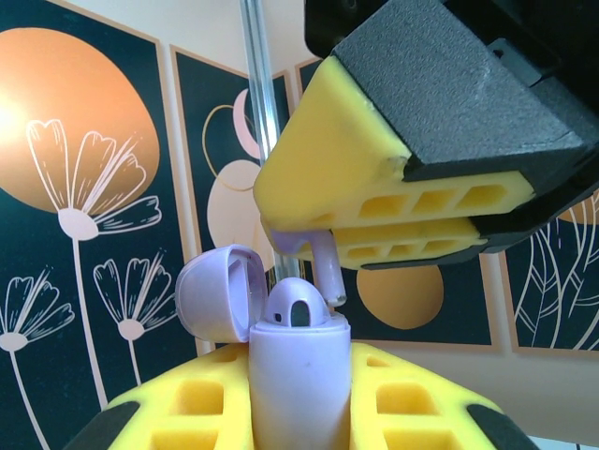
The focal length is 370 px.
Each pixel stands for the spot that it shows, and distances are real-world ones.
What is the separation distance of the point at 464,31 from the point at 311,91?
3.8 cm

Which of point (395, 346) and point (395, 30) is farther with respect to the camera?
point (395, 346)

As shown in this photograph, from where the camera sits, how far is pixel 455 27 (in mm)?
85

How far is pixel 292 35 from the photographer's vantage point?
0.834 meters

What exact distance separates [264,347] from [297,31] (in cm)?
88.9

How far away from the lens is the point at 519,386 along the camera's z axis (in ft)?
2.067

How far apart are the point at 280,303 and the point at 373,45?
6.1 centimetres

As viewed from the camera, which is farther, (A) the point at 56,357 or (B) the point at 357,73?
(A) the point at 56,357

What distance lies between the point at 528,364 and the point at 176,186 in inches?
26.78

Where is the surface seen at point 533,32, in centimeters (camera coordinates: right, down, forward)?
(5.9, -4.9, 9.1)

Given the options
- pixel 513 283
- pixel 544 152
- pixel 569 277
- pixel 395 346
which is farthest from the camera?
pixel 395 346

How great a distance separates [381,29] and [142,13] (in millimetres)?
708

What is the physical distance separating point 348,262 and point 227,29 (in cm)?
86.0

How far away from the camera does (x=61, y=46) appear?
20.44 inches

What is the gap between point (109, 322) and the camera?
1.731 feet

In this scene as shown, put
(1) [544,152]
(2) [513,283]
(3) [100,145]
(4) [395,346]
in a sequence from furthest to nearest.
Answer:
(4) [395,346], (2) [513,283], (3) [100,145], (1) [544,152]

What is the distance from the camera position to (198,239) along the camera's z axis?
2.247ft

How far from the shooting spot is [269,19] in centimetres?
86.9

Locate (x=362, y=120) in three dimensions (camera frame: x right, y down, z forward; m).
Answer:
(0.014, -0.022, 0.077)

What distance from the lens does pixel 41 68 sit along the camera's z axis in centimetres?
49.4

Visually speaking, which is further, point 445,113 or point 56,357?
point 56,357

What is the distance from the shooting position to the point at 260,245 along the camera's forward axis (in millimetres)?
830

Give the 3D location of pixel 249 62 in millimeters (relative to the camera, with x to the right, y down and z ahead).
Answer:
(-114, -389, 871)
